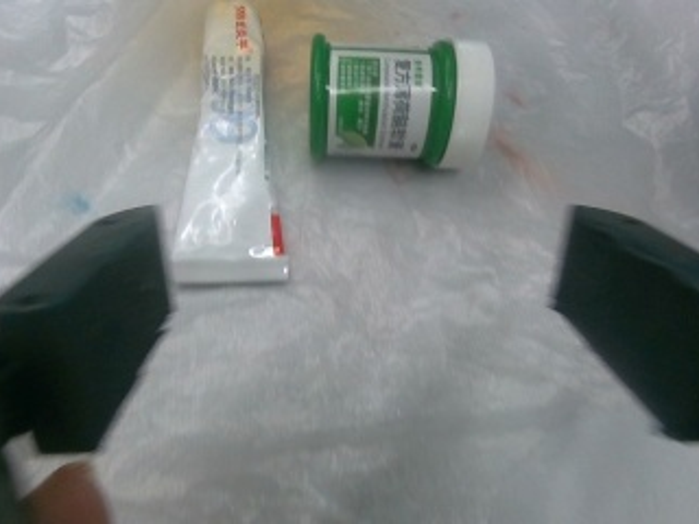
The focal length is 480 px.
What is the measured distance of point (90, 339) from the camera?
69mm

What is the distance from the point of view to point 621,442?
124mm

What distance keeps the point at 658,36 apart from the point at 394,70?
154 millimetres

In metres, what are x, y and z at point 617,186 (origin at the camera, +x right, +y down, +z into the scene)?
(0.096, -0.027, 0.171)

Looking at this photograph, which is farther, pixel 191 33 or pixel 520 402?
pixel 191 33

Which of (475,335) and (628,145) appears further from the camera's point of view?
(628,145)

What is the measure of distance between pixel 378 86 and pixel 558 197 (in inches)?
2.95

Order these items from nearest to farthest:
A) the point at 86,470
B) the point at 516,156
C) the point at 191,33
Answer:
the point at 86,470 < the point at 516,156 < the point at 191,33

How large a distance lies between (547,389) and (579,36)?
171 millimetres

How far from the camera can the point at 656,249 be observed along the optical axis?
78mm

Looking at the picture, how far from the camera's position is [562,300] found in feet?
0.318

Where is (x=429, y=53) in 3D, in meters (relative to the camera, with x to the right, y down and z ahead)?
(0.024, -0.064, 0.145)

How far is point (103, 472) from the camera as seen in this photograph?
0.110 meters

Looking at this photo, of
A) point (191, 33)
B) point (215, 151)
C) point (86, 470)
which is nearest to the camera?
point (86, 470)

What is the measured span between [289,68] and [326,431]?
0.141 metres

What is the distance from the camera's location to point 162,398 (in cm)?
11.9

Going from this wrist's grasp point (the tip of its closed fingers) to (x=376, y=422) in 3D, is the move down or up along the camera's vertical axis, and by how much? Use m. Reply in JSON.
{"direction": "down", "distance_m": 0.046}

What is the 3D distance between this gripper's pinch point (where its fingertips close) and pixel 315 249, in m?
0.041

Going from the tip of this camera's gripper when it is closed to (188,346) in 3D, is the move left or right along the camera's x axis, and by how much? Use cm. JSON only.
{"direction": "left", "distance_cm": 4.6}

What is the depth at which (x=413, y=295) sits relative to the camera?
0.141 m

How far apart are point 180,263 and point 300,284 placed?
0.036 metres

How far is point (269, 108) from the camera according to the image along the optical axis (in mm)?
177

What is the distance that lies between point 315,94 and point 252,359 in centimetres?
8.0

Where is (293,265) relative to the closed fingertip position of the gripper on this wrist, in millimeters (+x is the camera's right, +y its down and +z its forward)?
(-19, 6, 35)

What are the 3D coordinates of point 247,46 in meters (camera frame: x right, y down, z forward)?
(-0.038, -0.080, 0.174)

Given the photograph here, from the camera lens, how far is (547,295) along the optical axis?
0.145 m
